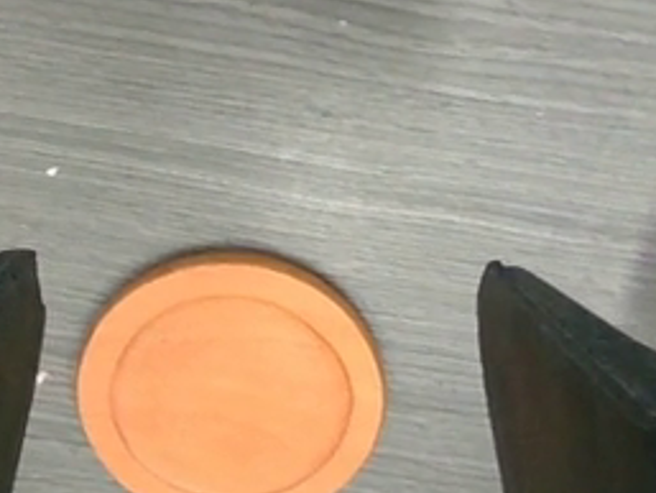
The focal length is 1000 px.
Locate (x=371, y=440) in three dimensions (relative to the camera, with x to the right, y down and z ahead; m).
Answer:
(0.012, 0.057, 0.301)

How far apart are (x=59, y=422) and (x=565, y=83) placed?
17.6 centimetres

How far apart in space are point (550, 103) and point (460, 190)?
33 mm

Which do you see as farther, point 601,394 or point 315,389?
point 315,389

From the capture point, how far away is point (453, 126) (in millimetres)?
269

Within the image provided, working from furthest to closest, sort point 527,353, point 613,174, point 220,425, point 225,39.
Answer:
1. point 220,425
2. point 613,174
3. point 225,39
4. point 527,353

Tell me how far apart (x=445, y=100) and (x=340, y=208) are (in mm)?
41

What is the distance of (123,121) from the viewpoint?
0.264 m

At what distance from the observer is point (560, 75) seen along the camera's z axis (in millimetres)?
265

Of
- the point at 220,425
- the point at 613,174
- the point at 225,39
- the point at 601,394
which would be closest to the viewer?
the point at 601,394

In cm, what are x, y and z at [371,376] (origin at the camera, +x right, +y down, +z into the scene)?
(1.2, 3.7, 29.2)

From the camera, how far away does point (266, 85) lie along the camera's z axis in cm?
26.2

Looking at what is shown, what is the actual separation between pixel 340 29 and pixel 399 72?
0.77 inches

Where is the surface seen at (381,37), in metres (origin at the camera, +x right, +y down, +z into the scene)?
(0.014, -0.054, 0.258)

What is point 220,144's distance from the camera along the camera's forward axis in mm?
268

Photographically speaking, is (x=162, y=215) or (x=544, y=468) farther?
(x=162, y=215)

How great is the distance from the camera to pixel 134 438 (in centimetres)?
29.8

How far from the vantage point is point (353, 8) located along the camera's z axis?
0.836ft

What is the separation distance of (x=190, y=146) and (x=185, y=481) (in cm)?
10.4

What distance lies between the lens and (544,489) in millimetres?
118

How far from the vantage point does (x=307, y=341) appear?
28.7cm

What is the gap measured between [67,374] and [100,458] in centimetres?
3.0

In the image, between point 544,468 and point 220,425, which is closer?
point 544,468
